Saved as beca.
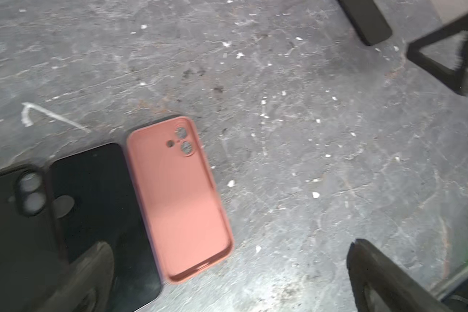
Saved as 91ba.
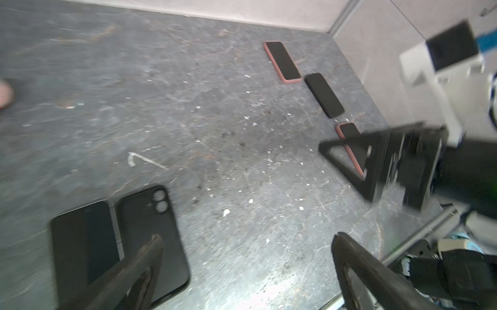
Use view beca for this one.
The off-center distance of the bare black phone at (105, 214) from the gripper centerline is 12.3 cm left.
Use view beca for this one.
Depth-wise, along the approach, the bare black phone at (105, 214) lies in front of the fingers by 11.2 cm.
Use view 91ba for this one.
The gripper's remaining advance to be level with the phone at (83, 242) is 9.5 cm.
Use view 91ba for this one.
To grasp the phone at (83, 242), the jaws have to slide left.
